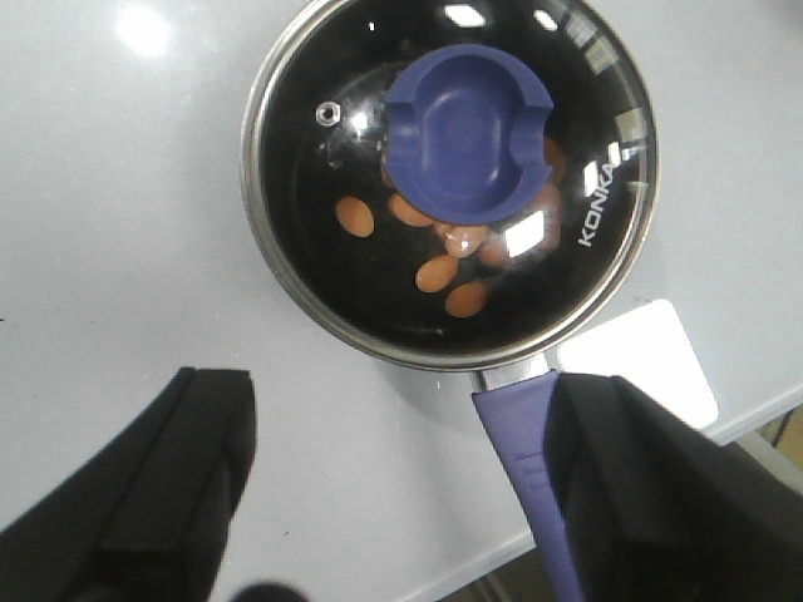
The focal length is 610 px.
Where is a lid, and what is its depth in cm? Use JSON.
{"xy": [447, 282], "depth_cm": 33.6}
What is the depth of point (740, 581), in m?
0.069
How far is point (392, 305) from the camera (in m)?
0.332
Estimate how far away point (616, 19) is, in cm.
35.6
